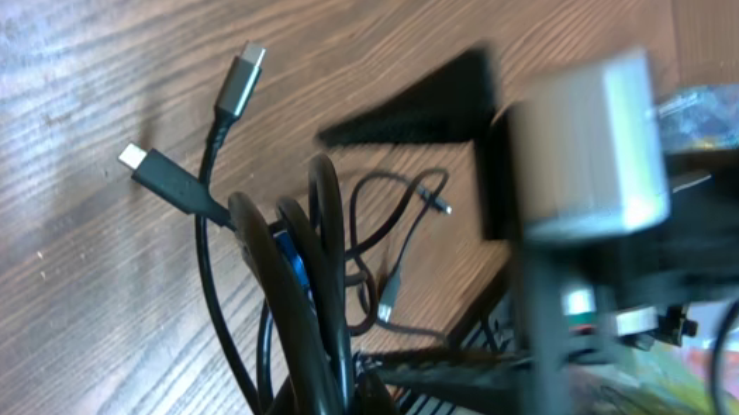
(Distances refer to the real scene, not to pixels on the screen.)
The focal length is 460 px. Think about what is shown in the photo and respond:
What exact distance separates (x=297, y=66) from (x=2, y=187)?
0.190m

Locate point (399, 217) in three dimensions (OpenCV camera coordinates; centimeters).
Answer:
(2.5, 0.9, 40.0)

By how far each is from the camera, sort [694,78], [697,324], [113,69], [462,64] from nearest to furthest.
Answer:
[462,64] < [113,69] < [697,324] < [694,78]

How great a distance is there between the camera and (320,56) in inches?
13.11

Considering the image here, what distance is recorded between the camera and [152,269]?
26.6 centimetres

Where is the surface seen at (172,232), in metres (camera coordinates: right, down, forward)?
(-0.121, 0.015, 0.273)

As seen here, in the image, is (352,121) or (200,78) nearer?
(352,121)

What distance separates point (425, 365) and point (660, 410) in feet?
5.012

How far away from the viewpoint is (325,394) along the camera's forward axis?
73 millimetres

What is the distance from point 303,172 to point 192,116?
0.288 feet

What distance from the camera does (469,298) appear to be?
47.8cm

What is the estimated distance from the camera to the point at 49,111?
0.226 metres

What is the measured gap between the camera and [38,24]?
221 millimetres

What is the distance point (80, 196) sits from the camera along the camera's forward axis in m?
0.238

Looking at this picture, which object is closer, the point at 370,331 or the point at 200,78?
the point at 200,78

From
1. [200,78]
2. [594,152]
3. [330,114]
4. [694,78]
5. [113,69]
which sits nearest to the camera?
[594,152]

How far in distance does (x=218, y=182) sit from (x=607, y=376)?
5.031ft

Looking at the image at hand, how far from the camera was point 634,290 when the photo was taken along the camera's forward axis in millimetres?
165

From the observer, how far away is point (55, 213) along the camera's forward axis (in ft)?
0.758

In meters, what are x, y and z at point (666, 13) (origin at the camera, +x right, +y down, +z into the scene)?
(0.472, -0.309, 0.760)

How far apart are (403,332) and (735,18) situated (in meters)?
0.741

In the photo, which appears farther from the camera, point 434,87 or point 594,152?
point 434,87

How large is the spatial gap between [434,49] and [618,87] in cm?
32.6
